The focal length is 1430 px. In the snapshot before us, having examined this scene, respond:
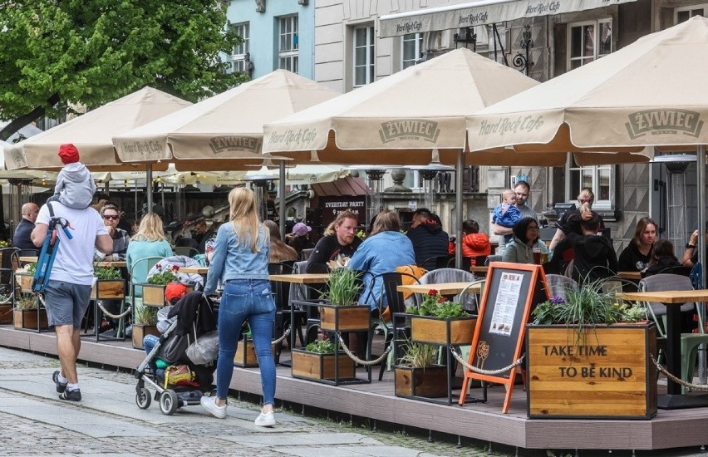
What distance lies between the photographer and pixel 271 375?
11.1m

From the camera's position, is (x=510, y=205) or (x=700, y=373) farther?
(x=510, y=205)

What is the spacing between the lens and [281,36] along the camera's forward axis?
38.0 metres

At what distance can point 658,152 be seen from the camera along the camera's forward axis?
17359 mm

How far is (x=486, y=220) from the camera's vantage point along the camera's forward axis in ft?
92.6

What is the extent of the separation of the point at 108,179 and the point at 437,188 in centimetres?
735

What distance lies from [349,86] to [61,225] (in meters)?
21.9

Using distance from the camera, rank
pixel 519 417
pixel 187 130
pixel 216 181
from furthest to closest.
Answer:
pixel 216 181 > pixel 187 130 > pixel 519 417

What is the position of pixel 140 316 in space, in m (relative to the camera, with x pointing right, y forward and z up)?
(-2.22, 14.94, -0.92)

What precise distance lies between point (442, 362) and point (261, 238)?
5.75ft

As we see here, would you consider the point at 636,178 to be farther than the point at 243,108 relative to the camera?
Yes

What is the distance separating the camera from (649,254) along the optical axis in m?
14.6

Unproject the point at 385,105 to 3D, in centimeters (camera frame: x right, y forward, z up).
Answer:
(29, 1340, 115)

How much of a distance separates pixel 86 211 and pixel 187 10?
2265cm

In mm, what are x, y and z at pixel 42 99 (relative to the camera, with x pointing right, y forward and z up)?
(-7251, 33375, 3011)

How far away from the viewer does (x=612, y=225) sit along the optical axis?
23750 millimetres

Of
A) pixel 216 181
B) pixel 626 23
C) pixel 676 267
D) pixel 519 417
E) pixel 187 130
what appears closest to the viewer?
pixel 519 417

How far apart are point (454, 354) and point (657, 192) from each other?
42.8 feet

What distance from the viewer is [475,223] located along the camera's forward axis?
19.0m

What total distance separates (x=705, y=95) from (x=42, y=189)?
3890 cm

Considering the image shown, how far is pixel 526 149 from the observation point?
48.5 ft

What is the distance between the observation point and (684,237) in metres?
22.2
